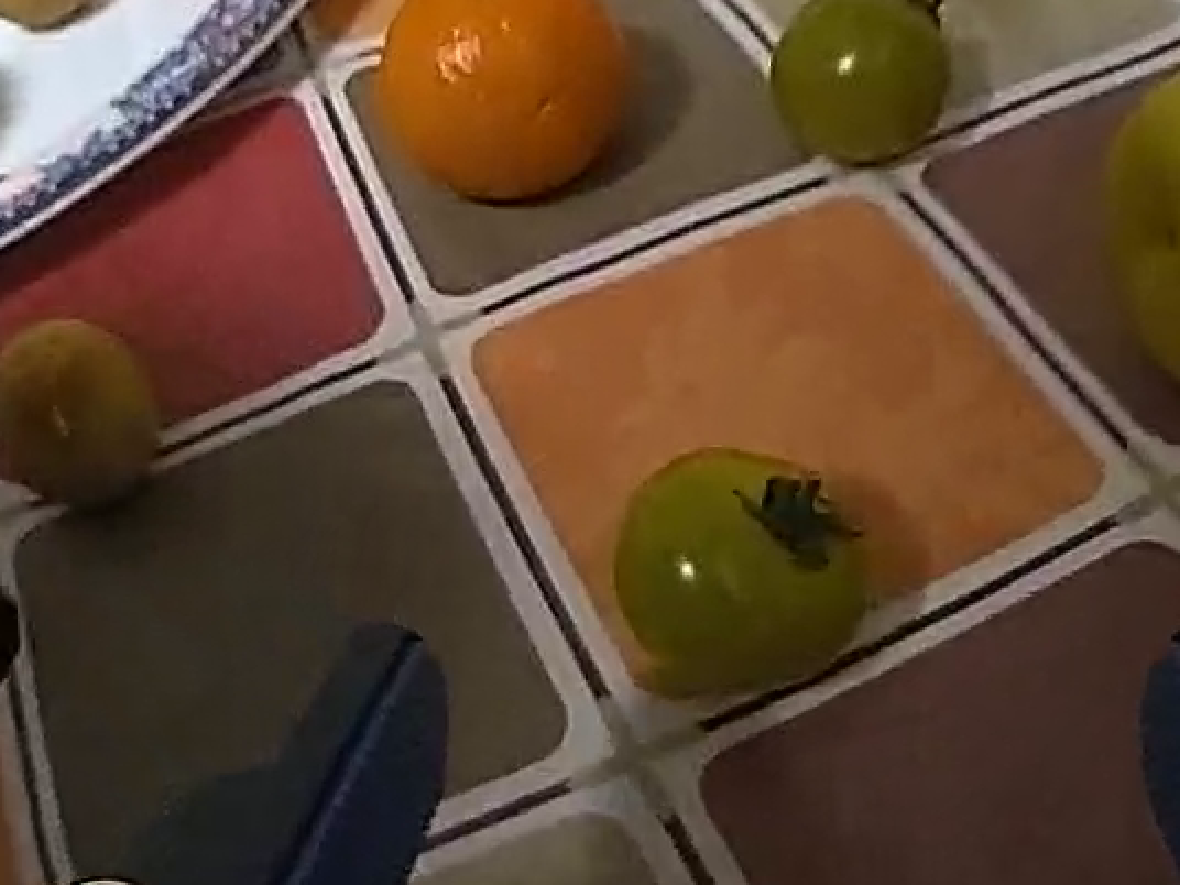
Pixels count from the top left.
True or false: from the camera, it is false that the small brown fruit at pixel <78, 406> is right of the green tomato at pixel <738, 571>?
true
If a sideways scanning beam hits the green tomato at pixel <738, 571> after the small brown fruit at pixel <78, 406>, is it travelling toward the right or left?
right
